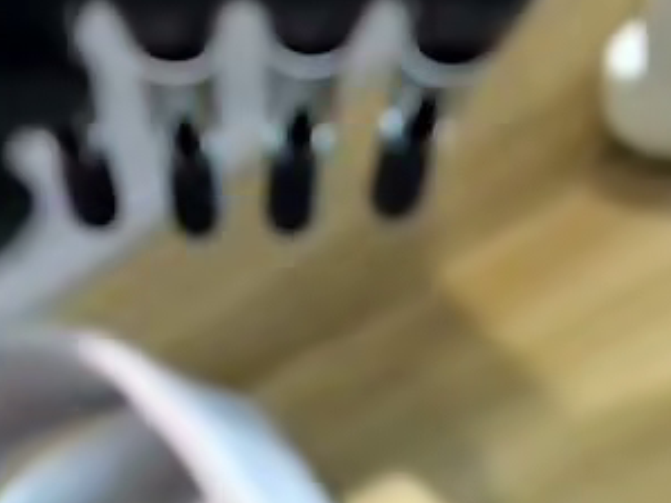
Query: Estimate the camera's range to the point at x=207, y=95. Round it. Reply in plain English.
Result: Judging by eye, the point at x=207, y=95 is 14 centimeters from the camera.
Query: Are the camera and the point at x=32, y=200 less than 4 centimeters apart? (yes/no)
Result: No.
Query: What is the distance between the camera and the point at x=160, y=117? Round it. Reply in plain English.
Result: The distance from the camera to the point at x=160, y=117 comes out to 14 centimeters.
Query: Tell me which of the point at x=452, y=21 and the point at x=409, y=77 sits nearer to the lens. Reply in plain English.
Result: From the camera's viewpoint, the closer of the point at x=452, y=21 and the point at x=409, y=77 is the point at x=452, y=21.
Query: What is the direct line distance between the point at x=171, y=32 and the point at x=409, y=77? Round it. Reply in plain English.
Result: distance from the point at x=171, y=32 to the point at x=409, y=77 is roughly 4 centimeters
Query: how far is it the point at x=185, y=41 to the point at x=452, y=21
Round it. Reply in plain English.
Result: The 3D distance between the point at x=185, y=41 and the point at x=452, y=21 comes to 5 centimeters.
